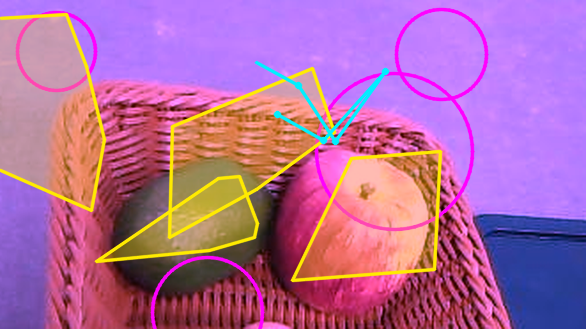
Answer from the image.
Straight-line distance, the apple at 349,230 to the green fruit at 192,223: 0.069 metres.
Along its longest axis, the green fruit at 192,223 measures 0.077 metres.
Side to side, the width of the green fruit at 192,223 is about 0.052 metres.
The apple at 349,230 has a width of 0.069 metres.
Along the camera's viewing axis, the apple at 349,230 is 0.351 metres out.
